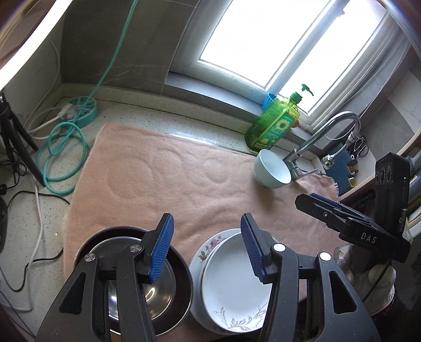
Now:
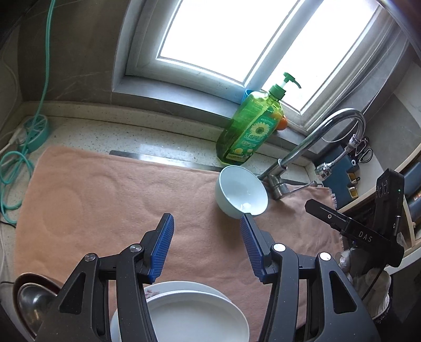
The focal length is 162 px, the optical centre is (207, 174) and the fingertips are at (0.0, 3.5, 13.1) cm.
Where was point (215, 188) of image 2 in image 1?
[255, 165]
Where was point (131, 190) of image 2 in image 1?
[194, 162]
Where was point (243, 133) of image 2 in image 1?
[269, 127]
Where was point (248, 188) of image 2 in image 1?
[275, 167]
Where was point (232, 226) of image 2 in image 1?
[267, 195]
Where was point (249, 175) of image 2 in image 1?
[277, 158]
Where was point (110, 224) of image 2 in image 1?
[180, 187]
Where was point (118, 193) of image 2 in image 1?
[183, 164]
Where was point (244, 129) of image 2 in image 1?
[269, 124]
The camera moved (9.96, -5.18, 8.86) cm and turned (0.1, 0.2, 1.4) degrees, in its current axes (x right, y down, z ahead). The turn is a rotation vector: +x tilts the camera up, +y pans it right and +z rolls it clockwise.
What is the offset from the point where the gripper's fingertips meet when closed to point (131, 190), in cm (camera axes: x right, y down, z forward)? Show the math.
Match in image 1: (194, 162)
Lens distortion: too large to triangulate
Estimated depth ≈ 25.8 cm
Right of the camera ≈ -13.1 cm
Down from the camera ≈ 2.7 cm
Offset = (right, down, depth) - fingertips = (-13.1, 2.7, 25.8) - (0.0, 3.5, 13.1) = (-13.1, -0.8, 12.7) cm
Between the fingers? no
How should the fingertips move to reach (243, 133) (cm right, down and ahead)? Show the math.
Match in image 1: (269, 127)
Lens distortion: too large to triangulate
Estimated depth ≈ 34.9 cm
Right of the camera ≈ 8.1 cm
Down from the camera ≈ -9.3 cm
Offset = (right, down, depth) - fingertips = (8.1, -9.3, 34.9) - (0.0, 3.5, 13.1) = (8.1, -12.8, 21.8) cm
Between the fingers? no
